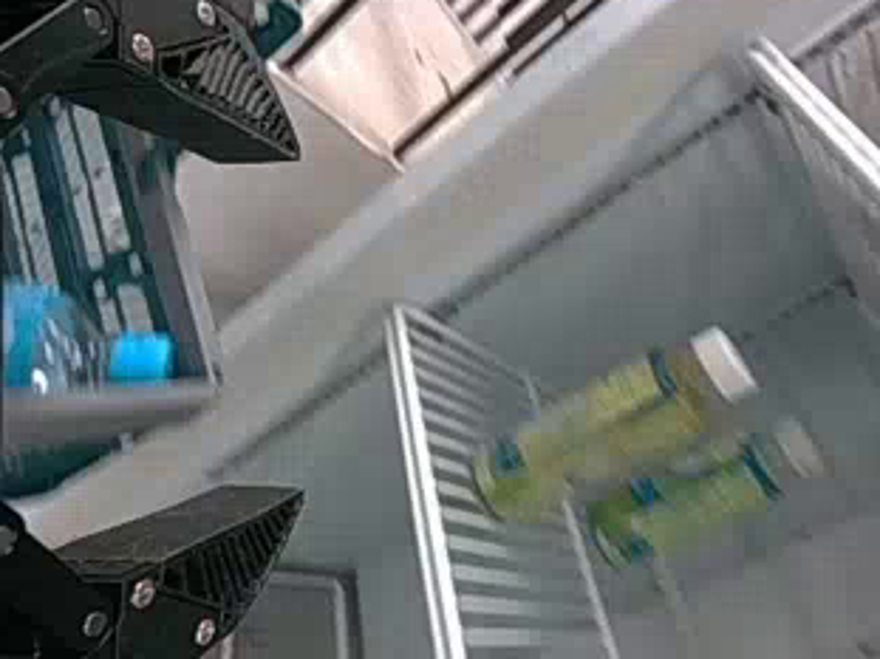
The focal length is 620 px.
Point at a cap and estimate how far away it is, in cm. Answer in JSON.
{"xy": [717, 352], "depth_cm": 33.9}
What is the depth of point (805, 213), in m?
0.49
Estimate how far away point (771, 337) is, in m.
0.61
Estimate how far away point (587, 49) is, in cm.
34.4
